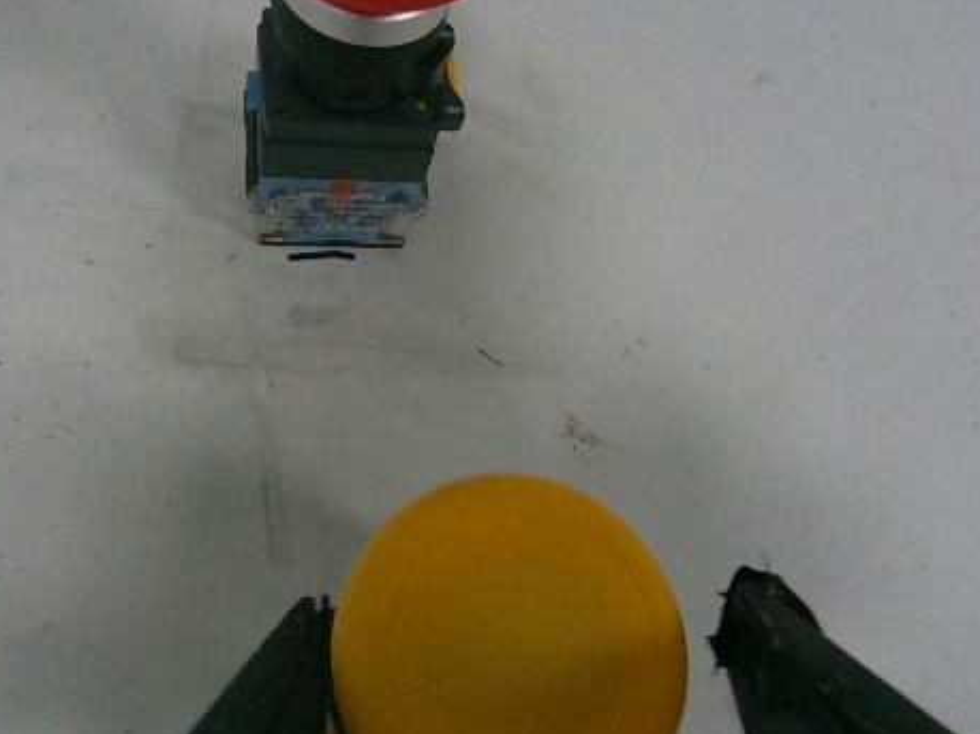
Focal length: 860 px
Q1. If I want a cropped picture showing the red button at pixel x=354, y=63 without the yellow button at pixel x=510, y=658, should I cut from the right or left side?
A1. Right

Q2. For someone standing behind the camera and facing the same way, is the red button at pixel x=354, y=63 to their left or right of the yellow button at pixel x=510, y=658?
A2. Left

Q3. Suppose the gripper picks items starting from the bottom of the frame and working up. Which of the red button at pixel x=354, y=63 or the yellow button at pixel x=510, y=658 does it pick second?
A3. The red button

